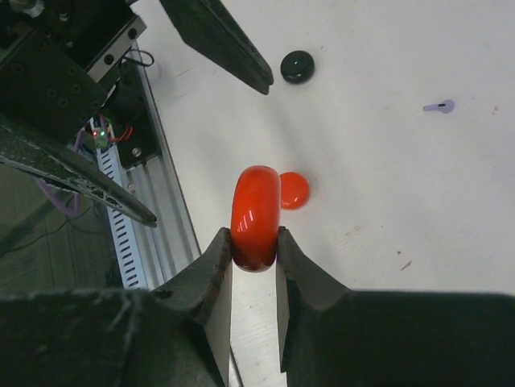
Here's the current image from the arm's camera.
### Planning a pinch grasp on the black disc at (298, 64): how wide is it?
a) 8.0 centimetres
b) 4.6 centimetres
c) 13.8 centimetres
b) 4.6 centimetres

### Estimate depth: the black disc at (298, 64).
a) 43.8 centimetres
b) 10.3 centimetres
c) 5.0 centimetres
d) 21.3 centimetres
a) 43.8 centimetres

